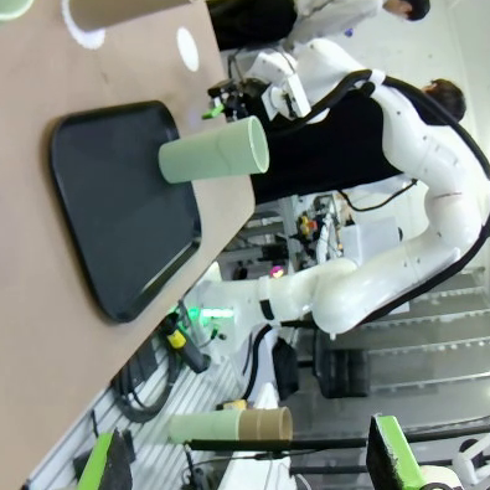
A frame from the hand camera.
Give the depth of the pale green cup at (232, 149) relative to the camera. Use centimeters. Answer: 64.4 cm from the camera.
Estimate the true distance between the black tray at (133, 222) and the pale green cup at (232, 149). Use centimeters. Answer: The distance is about 17.9 cm.
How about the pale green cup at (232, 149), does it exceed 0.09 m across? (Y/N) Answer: N
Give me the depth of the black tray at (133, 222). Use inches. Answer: It's roughly 24.1 in from the lens.
